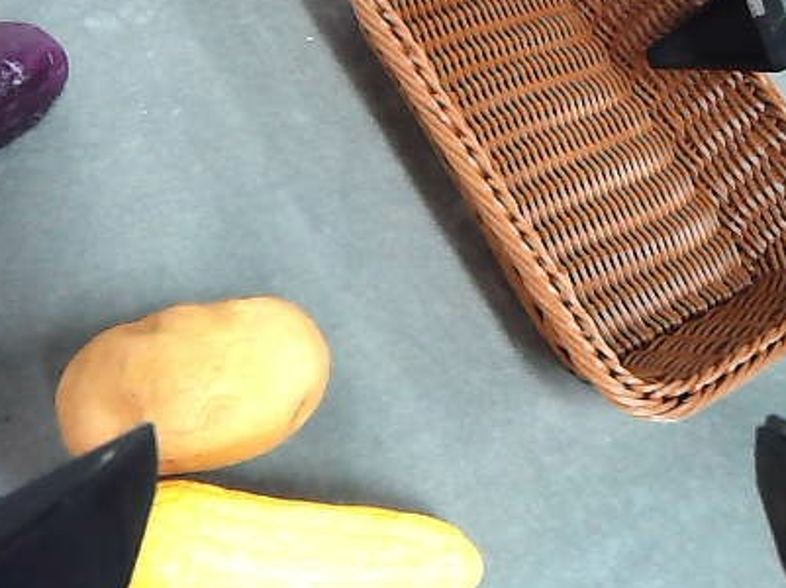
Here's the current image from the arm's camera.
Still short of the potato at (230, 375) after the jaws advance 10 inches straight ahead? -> Nope
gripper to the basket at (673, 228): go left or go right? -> My answer: right.
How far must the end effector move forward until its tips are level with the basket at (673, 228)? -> 332 millimeters in the pointing direction.
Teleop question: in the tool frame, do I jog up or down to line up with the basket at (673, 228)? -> Go down.
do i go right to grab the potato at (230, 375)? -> Nope
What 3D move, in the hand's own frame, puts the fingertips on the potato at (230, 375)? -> Shift 78 millimeters to the left, 68 millimeters down and 156 millimeters forward.
